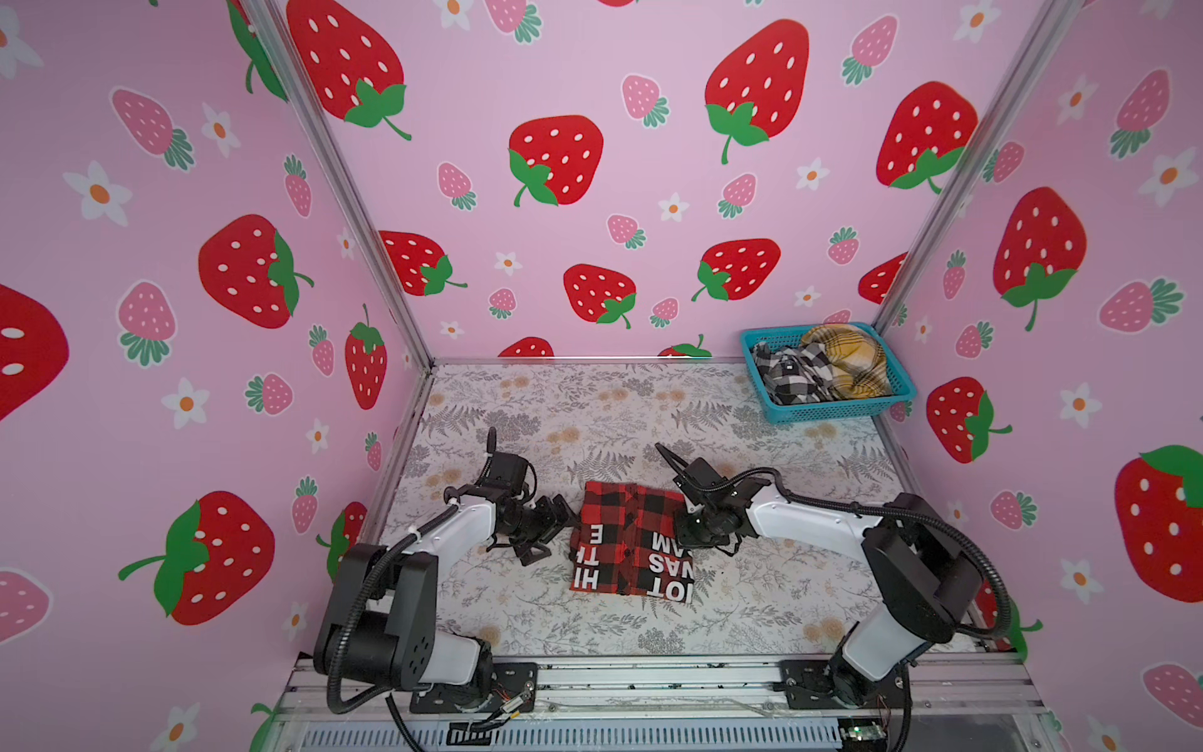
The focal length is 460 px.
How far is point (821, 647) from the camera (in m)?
0.799
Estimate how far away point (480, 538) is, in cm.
61.7
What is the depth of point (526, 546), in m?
0.803
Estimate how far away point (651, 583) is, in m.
0.825
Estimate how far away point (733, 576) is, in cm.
87.4
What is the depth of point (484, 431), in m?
1.096
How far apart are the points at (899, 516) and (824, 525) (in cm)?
7.9
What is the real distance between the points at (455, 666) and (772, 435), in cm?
79.3
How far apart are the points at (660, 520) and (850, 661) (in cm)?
38.0
